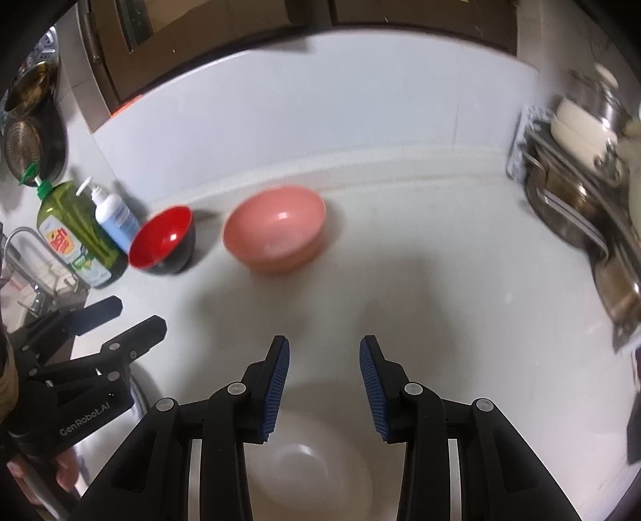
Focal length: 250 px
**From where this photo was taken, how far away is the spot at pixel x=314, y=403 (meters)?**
0.211 m

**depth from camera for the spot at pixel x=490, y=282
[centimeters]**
25.3 cm

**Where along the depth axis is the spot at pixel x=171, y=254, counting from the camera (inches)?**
10.7 in

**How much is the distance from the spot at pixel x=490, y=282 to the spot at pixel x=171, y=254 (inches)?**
15.8 in

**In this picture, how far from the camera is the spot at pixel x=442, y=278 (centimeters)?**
26.7 cm

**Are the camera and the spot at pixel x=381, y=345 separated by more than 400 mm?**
No

